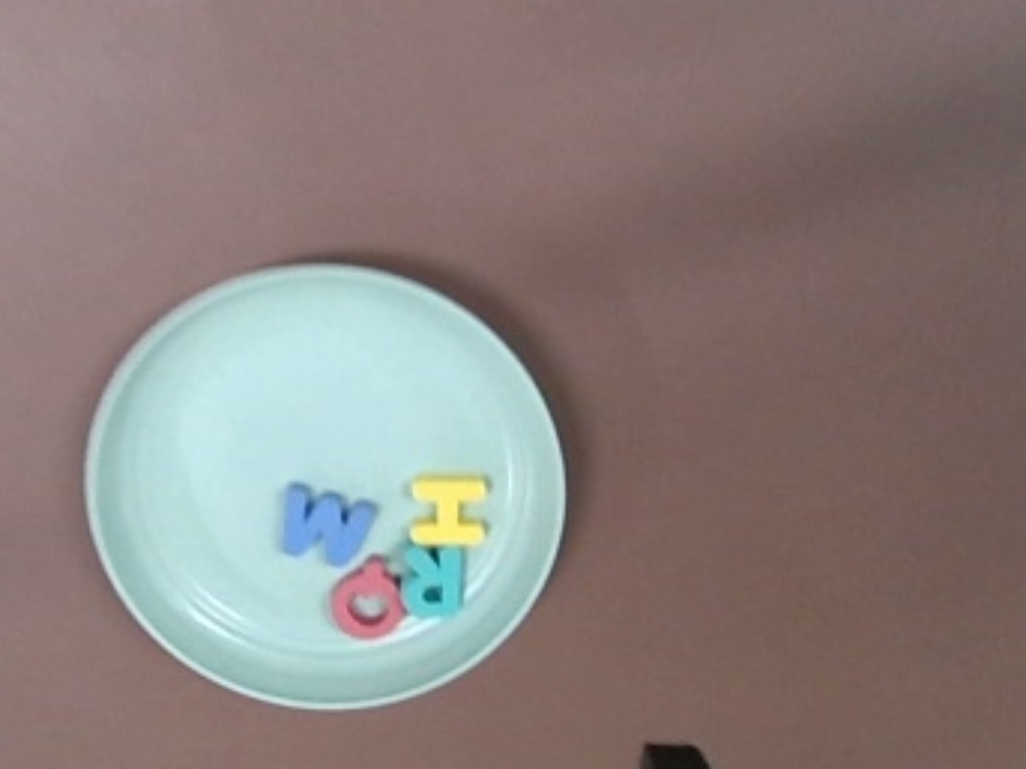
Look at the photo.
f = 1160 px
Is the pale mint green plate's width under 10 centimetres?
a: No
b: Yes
a: No
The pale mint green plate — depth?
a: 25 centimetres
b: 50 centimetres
b: 50 centimetres
